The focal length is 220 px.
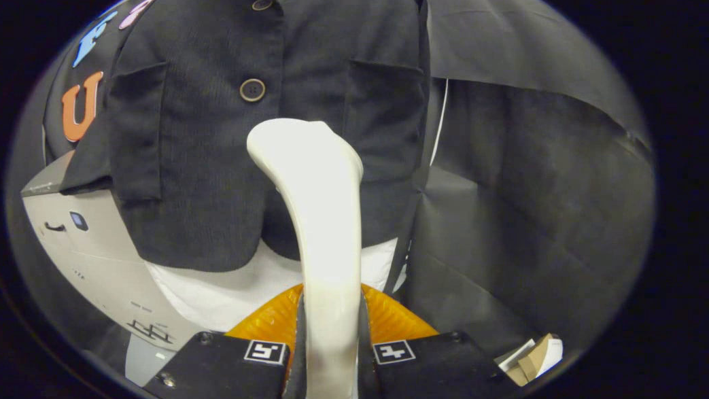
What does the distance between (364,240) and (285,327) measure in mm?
175

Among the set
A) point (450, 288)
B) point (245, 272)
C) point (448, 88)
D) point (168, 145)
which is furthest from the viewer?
point (450, 288)

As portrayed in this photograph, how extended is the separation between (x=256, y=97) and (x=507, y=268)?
2.823 feet

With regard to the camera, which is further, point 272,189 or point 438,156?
point 438,156

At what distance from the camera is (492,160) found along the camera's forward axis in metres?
0.616

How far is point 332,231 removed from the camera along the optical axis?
12.0 centimetres

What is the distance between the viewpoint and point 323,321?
0.100m

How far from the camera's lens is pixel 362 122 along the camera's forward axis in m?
0.196

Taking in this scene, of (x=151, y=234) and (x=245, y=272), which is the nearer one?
(x=151, y=234)

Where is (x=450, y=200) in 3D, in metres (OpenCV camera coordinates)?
(0.373, 0.006, 0.793)

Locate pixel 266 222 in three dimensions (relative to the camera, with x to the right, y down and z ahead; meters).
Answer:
(-0.089, 0.027, 0.207)

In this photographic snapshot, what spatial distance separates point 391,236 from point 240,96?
0.244 meters

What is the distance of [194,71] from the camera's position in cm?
12.0

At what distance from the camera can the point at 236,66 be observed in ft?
0.446

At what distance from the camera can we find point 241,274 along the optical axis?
0.217 m

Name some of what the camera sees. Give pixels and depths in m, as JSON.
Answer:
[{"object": "garment steamer", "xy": [319, 222], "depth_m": 0.120}]

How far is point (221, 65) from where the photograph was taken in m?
0.129

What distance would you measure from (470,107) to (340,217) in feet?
2.538
